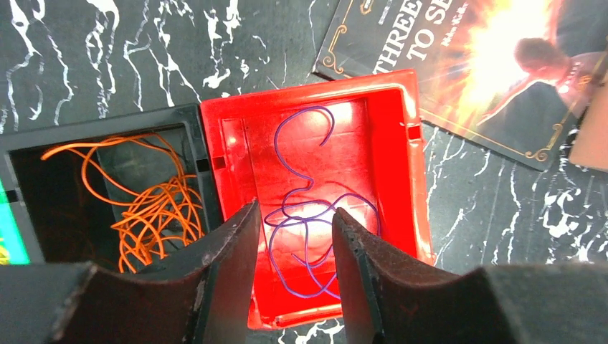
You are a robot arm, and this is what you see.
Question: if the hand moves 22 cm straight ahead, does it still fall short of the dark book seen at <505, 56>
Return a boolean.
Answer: False

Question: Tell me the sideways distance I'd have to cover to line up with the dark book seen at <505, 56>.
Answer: 16.1 cm right.

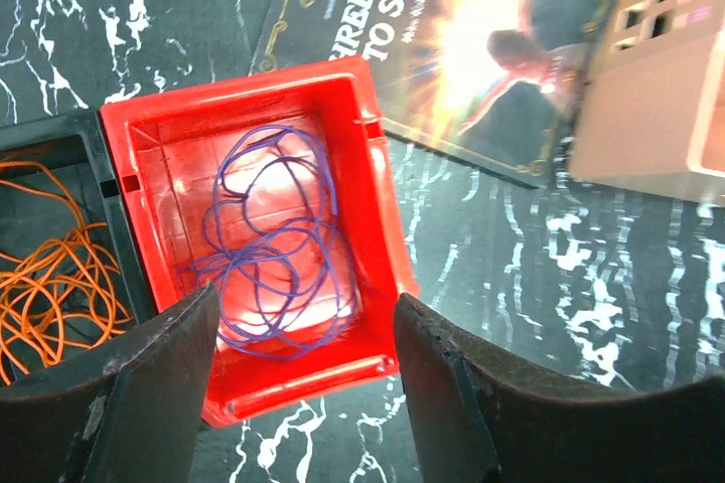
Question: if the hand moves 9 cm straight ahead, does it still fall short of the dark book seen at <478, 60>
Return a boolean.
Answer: True

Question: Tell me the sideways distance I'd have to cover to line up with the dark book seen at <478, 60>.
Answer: 11.1 cm right.

